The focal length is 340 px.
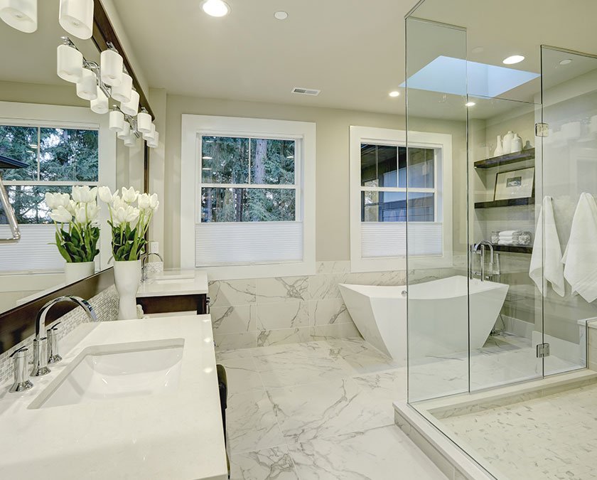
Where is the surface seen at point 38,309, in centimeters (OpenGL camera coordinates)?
(-88, -24, -116)

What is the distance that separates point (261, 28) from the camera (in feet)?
7.43

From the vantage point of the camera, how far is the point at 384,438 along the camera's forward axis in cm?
202

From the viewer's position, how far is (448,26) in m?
1.98

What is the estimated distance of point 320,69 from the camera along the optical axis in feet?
9.34

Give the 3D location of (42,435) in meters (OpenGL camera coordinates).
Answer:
(-0.54, -0.41, -0.72)

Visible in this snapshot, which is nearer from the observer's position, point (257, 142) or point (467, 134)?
point (467, 134)

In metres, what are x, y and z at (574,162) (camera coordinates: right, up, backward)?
(1.41, 0.40, -1.74)

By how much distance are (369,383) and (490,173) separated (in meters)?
1.77

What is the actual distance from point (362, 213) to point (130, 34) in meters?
2.72

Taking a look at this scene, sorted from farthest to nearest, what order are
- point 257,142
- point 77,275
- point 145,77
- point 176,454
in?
point 257,142 > point 145,77 > point 77,275 > point 176,454

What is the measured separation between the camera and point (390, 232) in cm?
405

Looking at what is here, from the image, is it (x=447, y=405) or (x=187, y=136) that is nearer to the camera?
(x=447, y=405)

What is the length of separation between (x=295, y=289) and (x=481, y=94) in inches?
95.7

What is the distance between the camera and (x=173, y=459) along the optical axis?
0.63 meters

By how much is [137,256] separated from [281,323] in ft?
6.68

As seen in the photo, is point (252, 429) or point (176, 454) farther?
point (252, 429)

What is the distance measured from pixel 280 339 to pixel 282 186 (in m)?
1.63

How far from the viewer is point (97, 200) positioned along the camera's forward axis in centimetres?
165

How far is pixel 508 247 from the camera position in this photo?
6.55 ft

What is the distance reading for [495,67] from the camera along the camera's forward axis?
76.5 inches

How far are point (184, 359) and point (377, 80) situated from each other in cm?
288

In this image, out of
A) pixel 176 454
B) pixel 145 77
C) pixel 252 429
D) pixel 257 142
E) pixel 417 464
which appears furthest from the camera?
pixel 257 142
